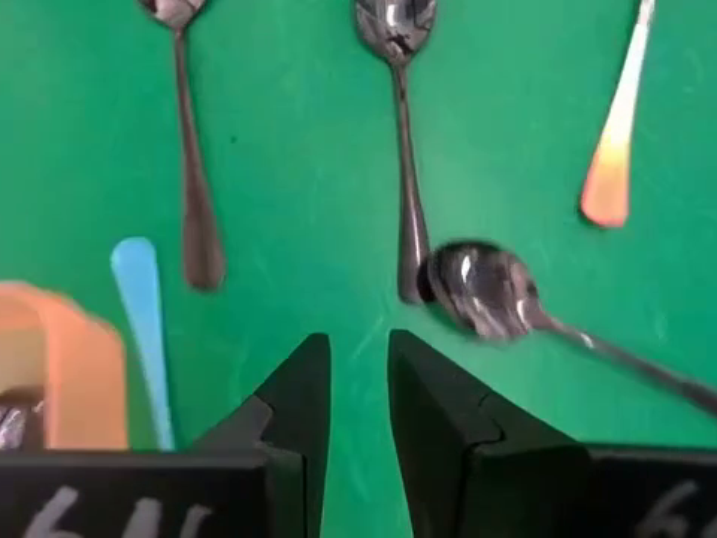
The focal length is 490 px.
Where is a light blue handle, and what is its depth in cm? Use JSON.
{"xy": [142, 329], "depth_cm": 22.4}
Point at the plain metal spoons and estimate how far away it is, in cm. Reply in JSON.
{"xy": [401, 142], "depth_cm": 22.9}
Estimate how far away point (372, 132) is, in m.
0.23
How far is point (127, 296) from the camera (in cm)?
22.7
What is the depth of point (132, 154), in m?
0.24
